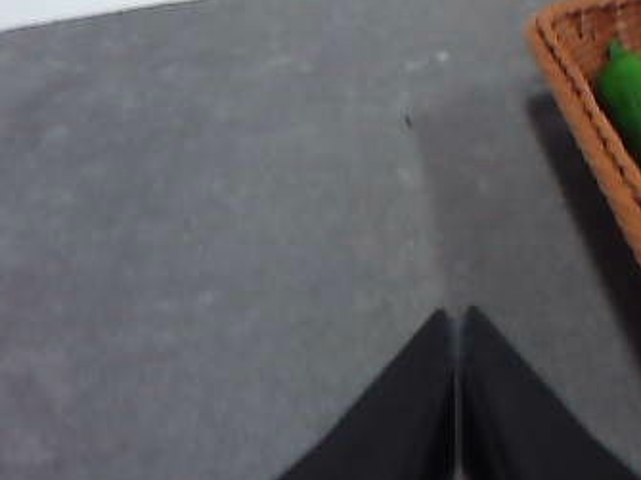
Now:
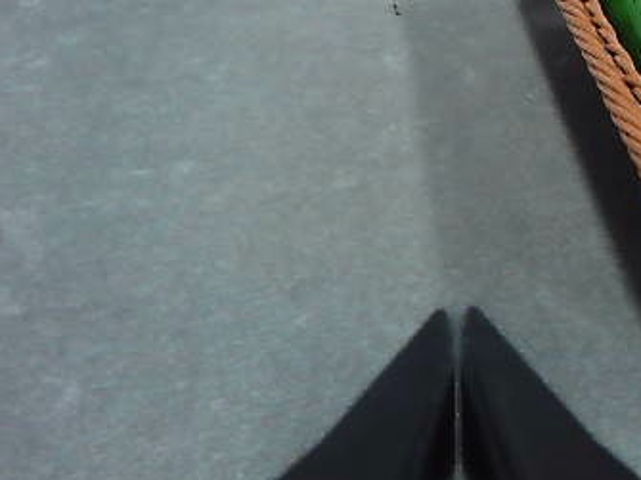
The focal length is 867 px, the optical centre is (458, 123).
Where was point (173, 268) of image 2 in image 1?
[200, 405]
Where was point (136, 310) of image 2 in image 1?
[165, 452]
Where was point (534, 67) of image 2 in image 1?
[547, 174]
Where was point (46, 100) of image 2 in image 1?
[72, 234]
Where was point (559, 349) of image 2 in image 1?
hidden
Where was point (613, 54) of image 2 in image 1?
[621, 169]
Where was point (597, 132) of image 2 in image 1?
[613, 239]
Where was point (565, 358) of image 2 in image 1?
out of view
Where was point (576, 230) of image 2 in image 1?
[599, 344]
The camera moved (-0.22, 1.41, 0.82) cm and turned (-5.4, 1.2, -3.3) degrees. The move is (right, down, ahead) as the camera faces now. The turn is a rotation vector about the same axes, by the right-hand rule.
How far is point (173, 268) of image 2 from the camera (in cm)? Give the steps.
In image 1: (200, 405)
Lens distortion: small
With the camera's turn undone = (200, 405) rotated by (5.4, -1.2, 3.3) degrees = (174, 303)
Disparity in y = 303 - 268 = 35 px
Pixels from centre = 303 - 123 = 180 px
Depth = (focal length * move down - pixels from centre * move ahead) / disparity = (867 * 1.41 - 180 * 0.82) / 35 = (1222.47 - 147.6) / 35 = 1074.87 / 35 = 30.7 cm
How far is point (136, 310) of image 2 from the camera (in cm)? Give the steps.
In image 1: (165, 452)
Lens distortion: small
With the camera's turn undone = (165, 452) rotated by (5.4, -1.2, 3.3) degrees = (138, 346)
Disparity in y = 346 - 310 = 36 px
Pixels from centre = 346 - 123 = 223 px
Depth = (focal length * move down - pixels from centre * move ahead) / disparity = (867 * 1.41 - 223 * 0.82) / 36 = (1222.47 - 182.86) / 36 = 1039.61 / 36 = 28.9 cm
